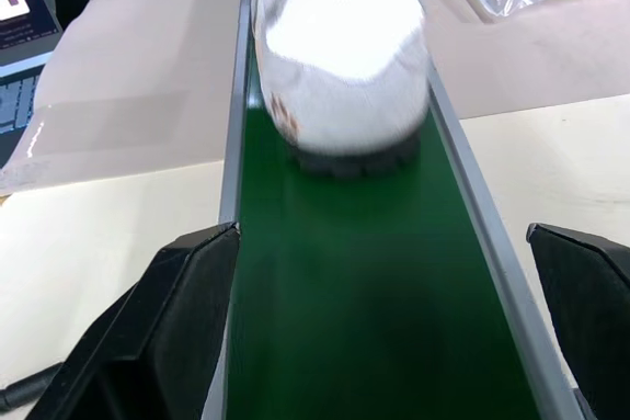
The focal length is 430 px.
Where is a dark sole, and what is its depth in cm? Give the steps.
Pixel: (344, 167)
Opposite edges: (298, 163), (419, 151)
Apparent size = √((419 - 298)² + (163 - 151)²) = 122 px
Actual size ≈ 4.2 cm
Depth = focal length × actual size / apparent size = 430 × 4.2 / 122 = 14.8 cm
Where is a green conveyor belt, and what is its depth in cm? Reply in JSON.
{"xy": [324, 264], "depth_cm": 11.4}
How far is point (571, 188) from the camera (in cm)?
21.8
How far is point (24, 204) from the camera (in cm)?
25.1
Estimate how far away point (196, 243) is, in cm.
8.1
